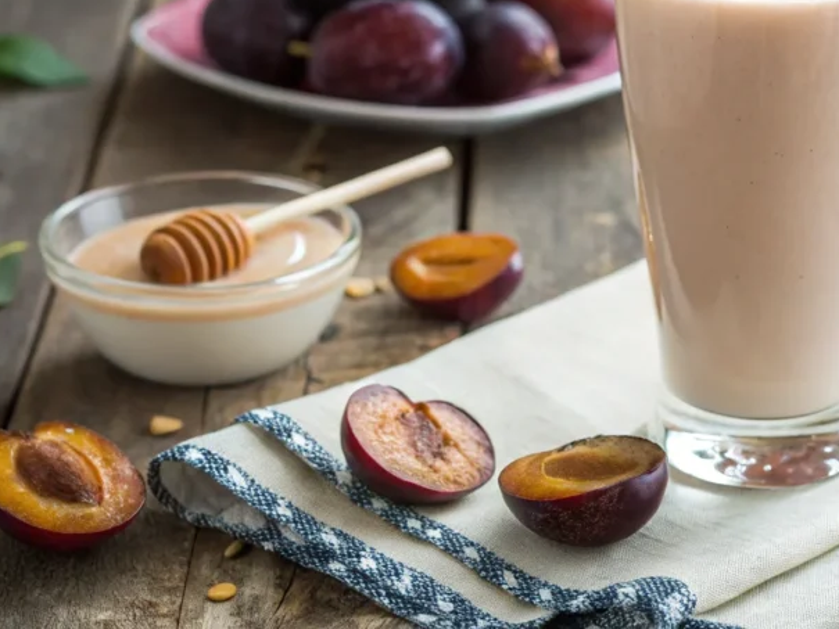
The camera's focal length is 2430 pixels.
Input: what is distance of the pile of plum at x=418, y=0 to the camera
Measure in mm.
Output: 831 mm
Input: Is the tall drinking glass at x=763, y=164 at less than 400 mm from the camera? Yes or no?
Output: No
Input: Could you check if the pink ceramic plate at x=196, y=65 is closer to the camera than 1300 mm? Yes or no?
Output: Yes
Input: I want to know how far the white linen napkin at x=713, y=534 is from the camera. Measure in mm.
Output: 618 mm
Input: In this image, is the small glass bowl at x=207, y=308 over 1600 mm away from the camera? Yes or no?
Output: No
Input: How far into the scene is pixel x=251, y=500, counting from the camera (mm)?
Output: 621 mm
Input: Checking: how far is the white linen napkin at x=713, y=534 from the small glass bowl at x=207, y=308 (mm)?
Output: 161 mm
